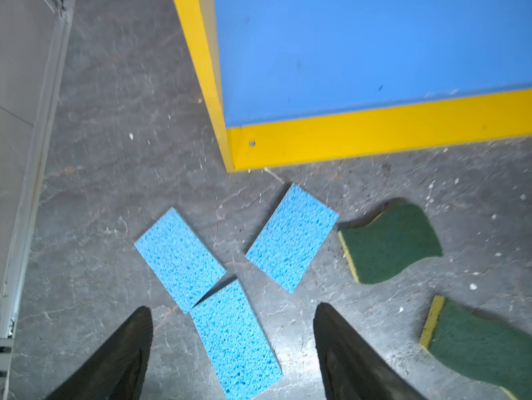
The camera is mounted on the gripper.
To be level with the thin light-blue rectangular sponges near 234,342, the gripper must still advance 11.6 centimetres.
Aiming the tool tip at the thin light-blue rectangular sponges near 234,342 without moving forward requires 0.1 centimetres right and 20.3 centimetres down.
